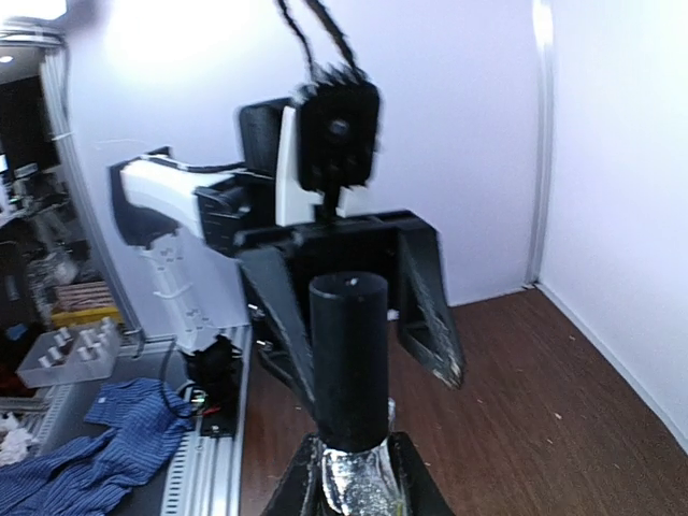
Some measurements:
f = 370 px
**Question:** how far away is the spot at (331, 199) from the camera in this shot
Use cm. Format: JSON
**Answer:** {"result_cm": 17.6}

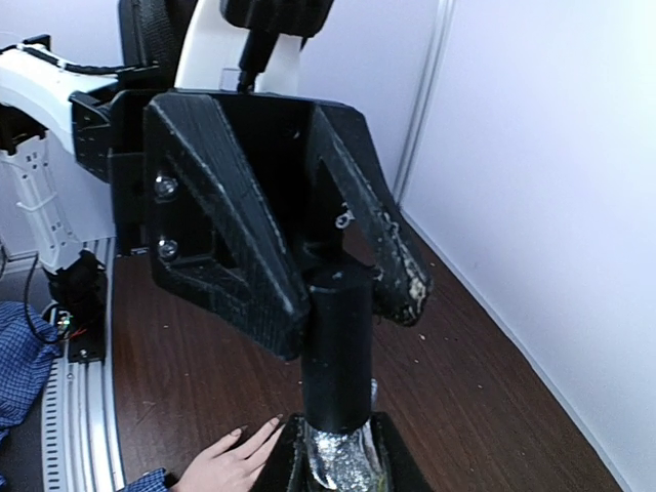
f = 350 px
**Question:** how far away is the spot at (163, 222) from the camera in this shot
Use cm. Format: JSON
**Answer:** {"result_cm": 9.6}

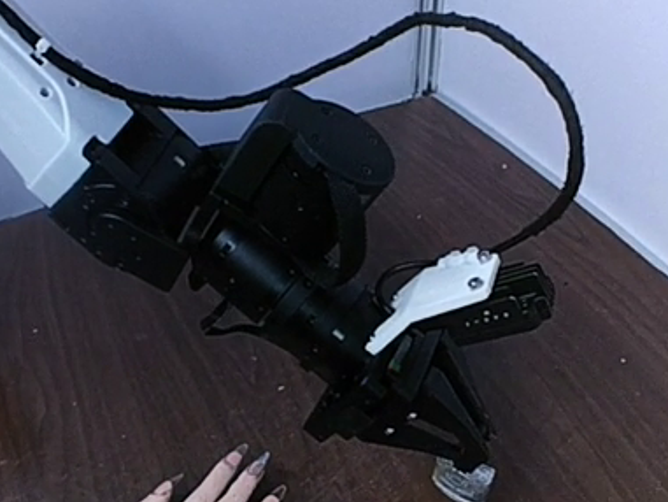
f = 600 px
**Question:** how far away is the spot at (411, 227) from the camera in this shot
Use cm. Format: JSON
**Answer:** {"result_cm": 63.2}

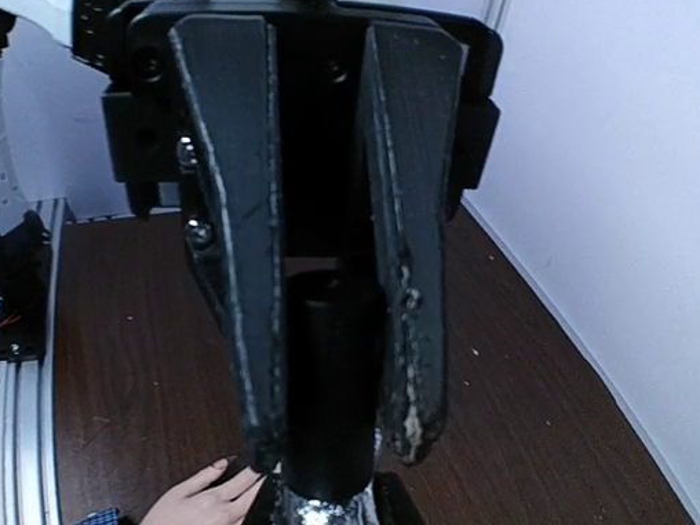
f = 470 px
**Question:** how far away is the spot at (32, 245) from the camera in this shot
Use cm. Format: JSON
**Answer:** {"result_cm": 44.3}

